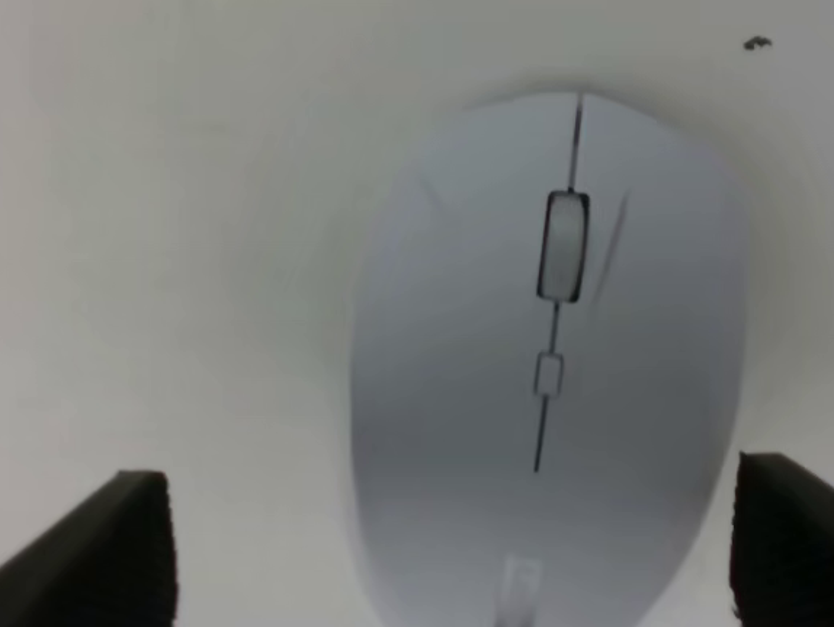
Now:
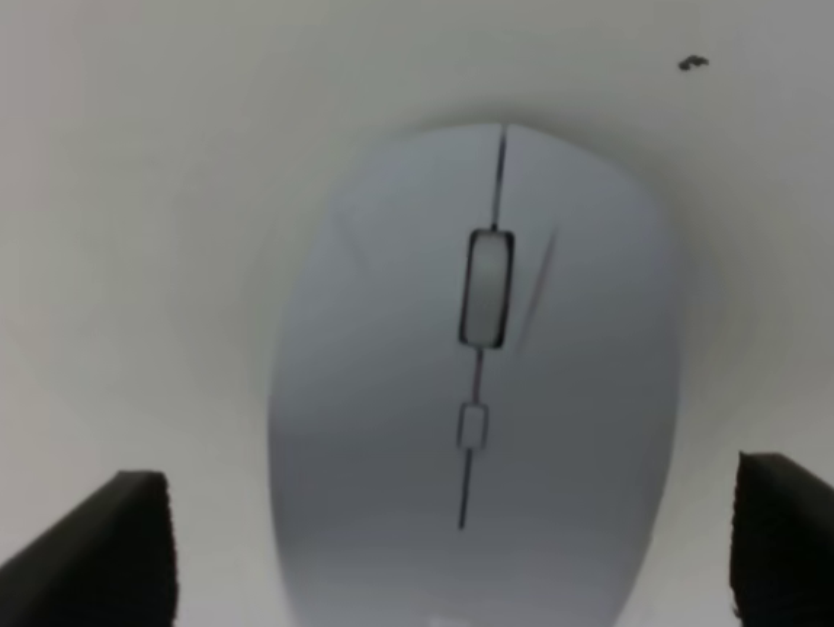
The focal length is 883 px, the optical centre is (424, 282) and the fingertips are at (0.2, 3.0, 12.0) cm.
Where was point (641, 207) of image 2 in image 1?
[707, 177]
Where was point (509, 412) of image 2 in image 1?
[584, 362]
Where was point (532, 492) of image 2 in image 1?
[599, 437]
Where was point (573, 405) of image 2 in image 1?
[642, 357]
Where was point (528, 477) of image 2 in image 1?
[596, 424]
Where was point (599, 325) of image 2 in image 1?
[669, 284]
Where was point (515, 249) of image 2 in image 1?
[590, 210]
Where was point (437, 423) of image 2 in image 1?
[515, 369]
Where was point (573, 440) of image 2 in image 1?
[640, 390]
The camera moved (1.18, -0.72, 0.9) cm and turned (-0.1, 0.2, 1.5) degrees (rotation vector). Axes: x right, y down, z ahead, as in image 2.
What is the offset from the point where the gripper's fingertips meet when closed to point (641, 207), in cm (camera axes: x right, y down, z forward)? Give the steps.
In image 1: (707, 177)
Lens distortion: small
Without the rotation = (707, 177) rotated by (0.1, -0.2, -1.5) degrees = (701, 168)
Parallax in x = 701 − 641 = 60 px
Pixels from centre = 701 − 424 = 277 px
Depth = (focal length × move right − pixels from centre × move ahead) ÷ parallax = (883 × 1.18 − 277 × 0.9) ÷ 60 = (1041.94 − 249.3) ÷ 60 = 792.64 ÷ 60 = 13.2 cm
Right of the camera = (x − centre x) × depth ÷ focal length = (641 − 424) × 13.2 ÷ 883 = 3.2 cm
Down from the camera = (y − centre y) × depth ÷ focal length = (207 − 282) × 13.2 ÷ 883 = -1.1 cm
From the fingertips = (right, down, depth) − fingertips = (3.2, -1.1, 13.2) − (0.2, 3.0, 12.0) = (3.0, -4.1, 1.2) cm
If I closed now, would that point be between the fingertips? no
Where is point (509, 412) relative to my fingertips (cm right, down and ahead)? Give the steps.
In image 1: (584, 362)
Lens distortion: small
Without the rotation = (584, 362) rotated by (0.1, -0.2, -1.5) degrees = (583, 356)
Parallax in x = 583 − 509 = 74 px
Pixels from centre = 583 − 424 = 159 px
Depth = (focal length × move right − pixels from centre × move ahead) ÷ parallax = (883 × 1.18 − 159 × 0.9) ÷ 74 = (1041.94 − 143.1) ÷ 74 = 898.84 ÷ 74 = 12.1 cm
Right of the camera = (x − centre x) × depth ÷ focal length = (509 − 424) × 12.1 ÷ 883 = 1.2 cm
Down from the camera = (y − centre y) × depth ÷ focal length = (412 − 282) × 12.1 ÷ 883 = 1.8 cm
From the fingertips = (right, down, depth) − fingertips = (1.2, 1.8, 12.1) − (0.2, 3.0, 12.0) = (1.0, -1.2, 0.1) cm
If I closed now, would that point be between the fingertips? maybe
